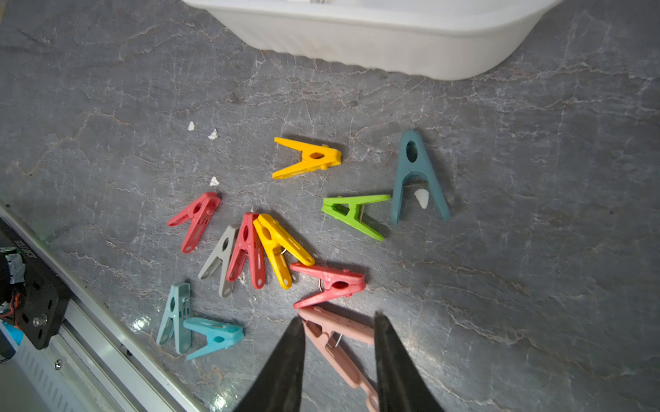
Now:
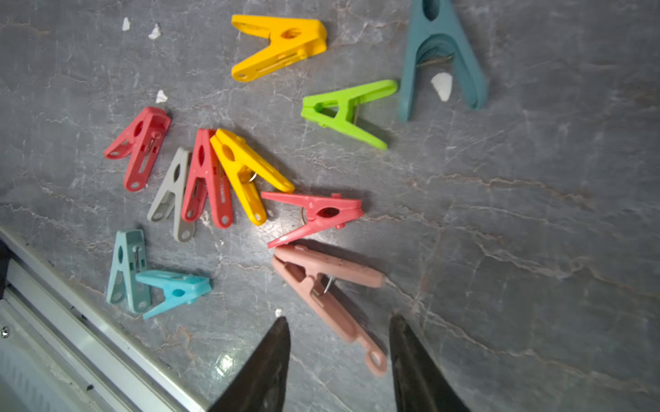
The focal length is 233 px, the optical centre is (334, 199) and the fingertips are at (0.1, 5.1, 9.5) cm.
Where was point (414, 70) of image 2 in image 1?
[401, 190]
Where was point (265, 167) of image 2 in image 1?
[293, 245]
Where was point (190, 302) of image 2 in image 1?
[227, 347]
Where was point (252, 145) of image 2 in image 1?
[284, 226]
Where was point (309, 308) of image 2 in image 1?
[323, 357]
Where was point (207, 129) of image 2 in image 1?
[251, 214]
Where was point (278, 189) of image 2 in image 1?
[303, 264]
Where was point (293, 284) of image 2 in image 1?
[311, 338]
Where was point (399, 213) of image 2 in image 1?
[392, 286]
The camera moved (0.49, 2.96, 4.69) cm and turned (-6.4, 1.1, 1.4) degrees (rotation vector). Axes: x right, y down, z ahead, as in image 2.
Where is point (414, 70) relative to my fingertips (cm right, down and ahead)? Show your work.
Match in image 1: (401, 190)
Lens distortion: small, but non-square pixels can throw off triangulation
Estimated depth ≈ 9.9 cm
Right of the camera ≈ 3.4 cm
Down from the camera ≈ -5.1 cm
Offset = (right, down, depth) - fingertips = (3.4, -5.1, 9.9) - (0.1, 5.1, 9.5) = (3.3, -10.2, 0.4) cm
Would the fingertips close on that exact spot? no
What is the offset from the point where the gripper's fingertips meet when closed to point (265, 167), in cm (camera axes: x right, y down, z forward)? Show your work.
Match in image 1: (293, 245)
Lens distortion: small, but non-square pixels can throw off triangulation
Estimated depth ≈ 12.8 cm
Right of the camera = (x - centre x) * depth / focal length = (265 - 334) * 12.8 / 233 = -3.8 cm
Down from the camera = (y - centre y) * depth / focal length = (167 - 199) * 12.8 / 233 = -1.8 cm
Offset = (right, down, depth) - fingertips = (-3.8, -1.8, 12.8) - (0.1, 5.1, 9.5) = (-3.9, -6.9, 3.3) cm
Would the fingertips close on that exact spot? no
